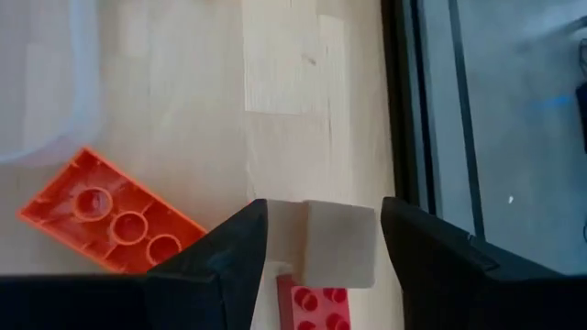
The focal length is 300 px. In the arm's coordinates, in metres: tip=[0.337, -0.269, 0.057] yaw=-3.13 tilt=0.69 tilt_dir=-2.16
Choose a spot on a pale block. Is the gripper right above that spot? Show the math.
Pale block: at (339, 243)
Where the gripper would land: (321, 216)
Gap right in the image ≈ 0.007 m
Gap up in the image ≈ -0.009 m
Image right, in the arm's axes = (cos(yaw), sin(yaw)) = (cos(-3.13), sin(-3.13)) = (-1.000, -0.012)
Image up, in the arm's axes = (-sin(yaw), cos(yaw)) = (0.012, -1.000)
Move = gap right × image right + gap up × image up = 0.007 × (-1.000, -0.012) + (-0.009) × (0.012, -1.000) = (-0.007, 0.009) m
Target = tip + move = (0.337, -0.269) + (-0.007, 0.009) = (0.330, -0.260) m
Length of the move = √((-0.007)² + 0.009²) = 0.011 m
Lined up (within 0.02 m)? 0.011 < 0.02, so yes
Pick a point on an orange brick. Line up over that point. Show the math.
Orange brick: at (109, 215)
Where the gripper would land: (321, 216)
Gap right in the image ≈ -0.071 m
Gap up in the image ≈ 0.000 m
Image right, in the arm's axes = (cos(yaw), sin(yaw)) = (cos(-3.13), sin(-3.13)) = (-1.000, -0.012)
Image up, in the arm's axes = (-sin(yaw), cos(yaw)) = (0.012, -1.000)
Move = gap right × image right + gap up × image up = -0.071 × (-1.000, -0.012) + 0.000 × (0.012, -1.000) = (0.071, 0.001) m
Target = tip + move = (0.337, -0.269) + (0.071, 0.001) = (0.408, -0.268) m
Length of the move = √(0.071² + 0.001²) = 0.071 m
Already lined up (within 0.02 m)? 0.071 ≥ 0.02, so no
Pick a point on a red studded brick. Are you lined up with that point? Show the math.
Red studded brick: at (312, 302)
Where the gripper would land: (321, 216)
Gap right in the image ≈ 0.017 m (as if seen from straight overhead; perspective puts the point's pixel left of the landing spot)
Gap up in the image ≈ -0.039 m
Image right, in the arm's axes = (cos(yaw), sin(yaw)) = (cos(-3.13), sin(-3.13)) = (-1.000, -0.012)
Image up, in the arm's axes = (-sin(yaw), cos(yaw)) = (0.012, -1.000)
Move = gap right × image right + gap up × image up = 0.017 × (-1.000, -0.012) + (-0.039) × (0.012, -1.000) = (-0.017, 0.039) m
Target = tip + move = (0.337, -0.269) + (-0.017, 0.039) = (0.320, -0.230) m
Length of the move = √((-0.017)² + 0.039²) = 0.043 m
Lined up (within 0.02 m)? 0.043 ≥ 0.02, so no
